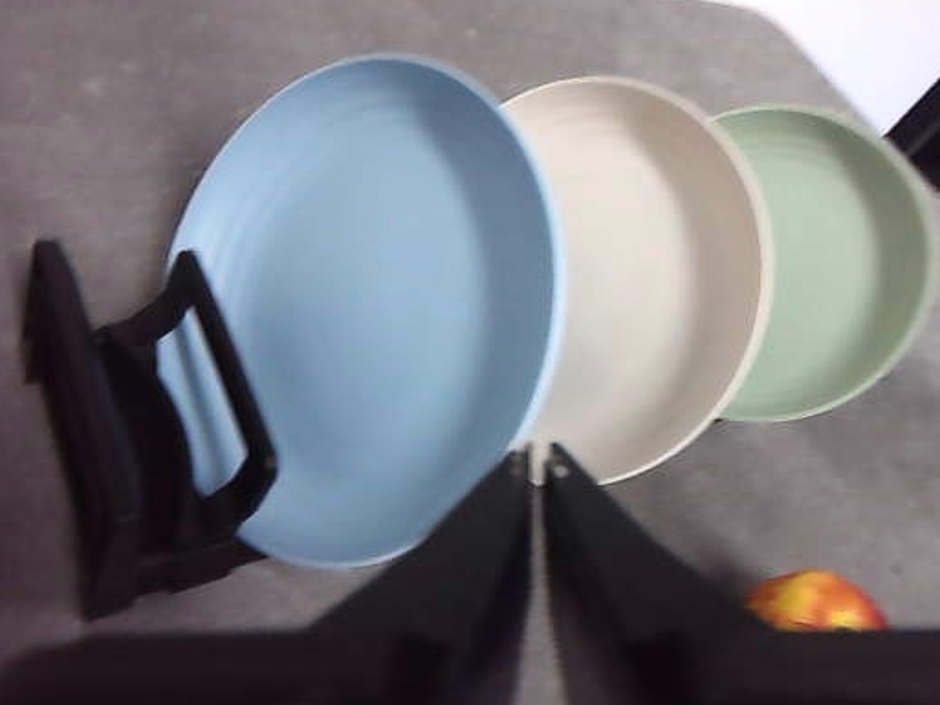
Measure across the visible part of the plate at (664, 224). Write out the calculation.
Physical span ≈ 18.1 cm
Edge pixels: (631, 81), (659, 461)
Span in the image = sqrt((659 - 631)^2 + (461 - 81)^2) = 381 px
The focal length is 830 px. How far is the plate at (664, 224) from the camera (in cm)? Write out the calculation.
Depth = focal length * physical span / span in the image = 830 * 18.1 / 381 = 39.4 cm
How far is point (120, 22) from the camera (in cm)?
51.4
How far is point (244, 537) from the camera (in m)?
0.323
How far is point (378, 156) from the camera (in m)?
0.354
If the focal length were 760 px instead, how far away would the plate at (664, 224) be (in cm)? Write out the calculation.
Depth = focal length * physical span / span in the image = 760 * 18.1 / 381 = 36.1 cm
